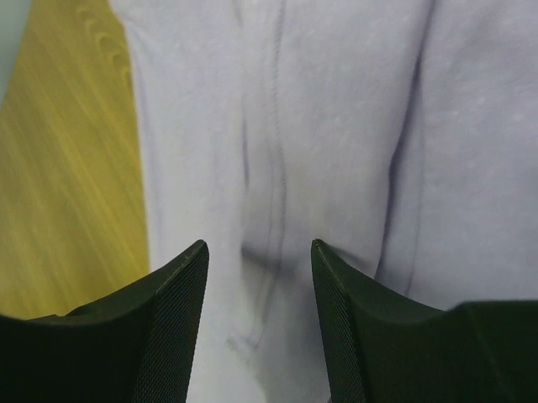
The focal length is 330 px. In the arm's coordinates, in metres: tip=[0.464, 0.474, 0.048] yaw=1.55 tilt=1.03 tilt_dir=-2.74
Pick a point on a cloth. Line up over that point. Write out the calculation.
Cloth: at (368, 128)
Going straight down, the gripper lands at: (281, 243)
Offset right in the picture ≈ 0.047 m
Offset up in the picture ≈ 0.051 m
Picture right, in the arm's axes = (cos(yaw), sin(yaw)) = (cos(1.55), sin(1.55)) = (0.021, 1.000)
Picture up, in the arm's axes = (-sin(yaw), cos(yaw)) = (-1.000, 0.021)
Move = offset right · picture right + offset up · picture up = 0.047 · (0.021, 1.000) + 0.051 · (-1.000, 0.021) = (-0.050, 0.048) m
Target = tip + move = (0.464, 0.474) + (-0.050, 0.048) = (0.414, 0.522) m
Length of the move = √((-0.050)² + 0.048²) = 0.069 m
Lined up to begin with (within 0.02 m)? 0.069 ≥ 0.02, so no
